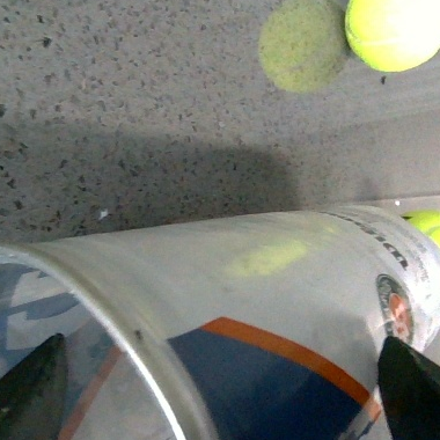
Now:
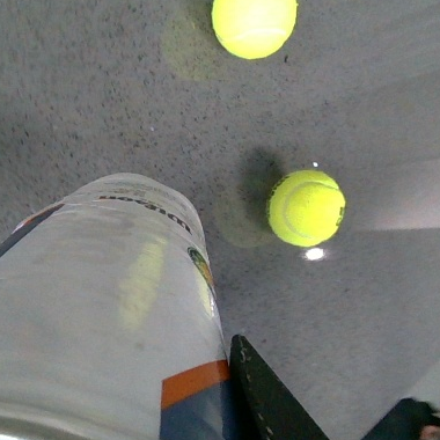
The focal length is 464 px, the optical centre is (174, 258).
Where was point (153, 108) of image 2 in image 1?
[302, 114]
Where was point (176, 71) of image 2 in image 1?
[318, 71]
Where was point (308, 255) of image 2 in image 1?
hidden
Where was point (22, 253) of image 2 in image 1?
moved
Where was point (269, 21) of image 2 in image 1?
[435, 24]
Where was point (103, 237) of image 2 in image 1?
moved
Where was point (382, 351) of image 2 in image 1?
hidden
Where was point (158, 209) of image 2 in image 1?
moved
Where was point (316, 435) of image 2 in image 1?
on the gripper
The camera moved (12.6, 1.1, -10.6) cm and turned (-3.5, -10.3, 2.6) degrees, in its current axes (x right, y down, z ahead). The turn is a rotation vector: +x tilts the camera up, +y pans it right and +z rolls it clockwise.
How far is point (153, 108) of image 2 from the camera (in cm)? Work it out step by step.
Same point in image 1: (302, 114)
Lens distortion: small
With the camera's turn undone = (302, 114) rotated by (3.5, 10.3, -2.6) degrees = (393, 63)
Parallax in x = 393 - 153 = 240 px
Pixels from centre = 393 - 174 = 219 px
Depth = (focal length · move right - pixels from centre · move ahead) / parallax = (464 · 12.6 - 219 · (-10.6)) / 240 = (5846.4 - (-2321.4)) / 240 = 8167.8 / 240 = 34.0 cm
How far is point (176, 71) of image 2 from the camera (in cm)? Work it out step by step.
Same point in image 1: (318, 71)
Lens distortion: small
With the camera's turn undone = (318, 71) rotated by (3.5, 10.3, -2.6) degrees = (411, 12)
Parallax in x = 411 - 176 = 235 px
Pixels from centre = 411 - 174 = 237 px
Depth = (focal length · move right - pixels from centre · move ahead) / parallax = (464 · 12.6 - 237 · (-10.6)) / 235 = (5846.4 - (-2512.2)) / 235 = 8358.6 / 235 = 35.6 cm
